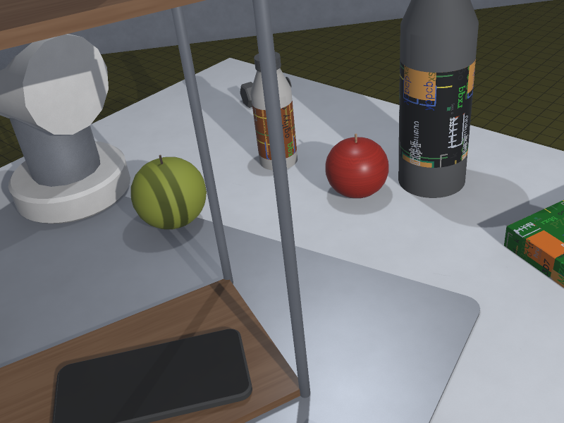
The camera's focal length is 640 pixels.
Tell me how far it is between the spot at pixel x=332, y=371 and the phone located at x=154, y=381. I need it in inches.
5.7 inches
please estimate depth for the phone located at x=154, y=381
I need it in inches.
20.3 inches
Work out how much farther the spot at pixel x=234, y=68 lies from the camera than the spot at pixel x=75, y=93 does. I need it in inches.
15.2 inches
What's the camera depth reading for the spot at pixel x=332, y=371? I need it in inches.
20.7 inches
How far away from the viewer does the spot at pixel x=149, y=342 sit? I need it in inches.
22.1 inches
